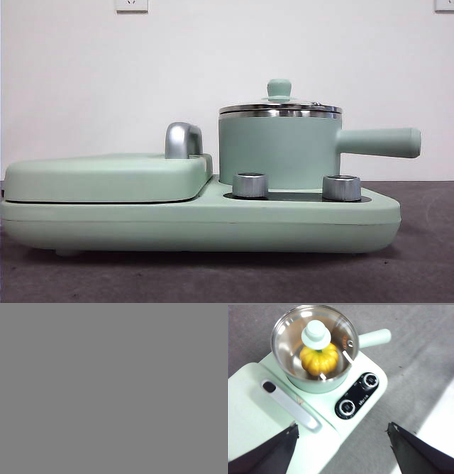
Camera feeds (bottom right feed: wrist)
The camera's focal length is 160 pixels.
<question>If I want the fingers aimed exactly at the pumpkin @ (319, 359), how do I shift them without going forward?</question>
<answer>left by 50 mm / up by 15 mm</answer>
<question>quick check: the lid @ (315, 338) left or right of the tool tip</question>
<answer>left</answer>
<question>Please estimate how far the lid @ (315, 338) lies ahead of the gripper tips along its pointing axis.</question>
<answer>167 mm</answer>
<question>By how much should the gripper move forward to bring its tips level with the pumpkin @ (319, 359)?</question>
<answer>216 mm</answer>
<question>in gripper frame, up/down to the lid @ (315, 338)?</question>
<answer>up by 58 mm</answer>
